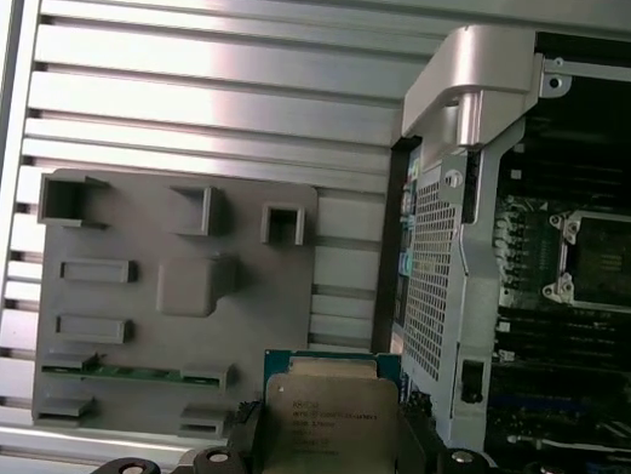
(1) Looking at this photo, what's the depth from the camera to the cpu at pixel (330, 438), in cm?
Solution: Approx. 15.3 cm.
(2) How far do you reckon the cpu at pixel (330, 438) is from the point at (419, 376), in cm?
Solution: Approx. 14.4 cm.
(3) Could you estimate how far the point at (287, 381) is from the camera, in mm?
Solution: Approx. 154 mm.
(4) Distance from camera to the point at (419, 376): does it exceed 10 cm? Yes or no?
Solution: Yes.
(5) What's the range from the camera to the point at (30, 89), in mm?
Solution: Approx. 389 mm.
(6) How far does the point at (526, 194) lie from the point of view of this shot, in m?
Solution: Approx. 0.378 m.
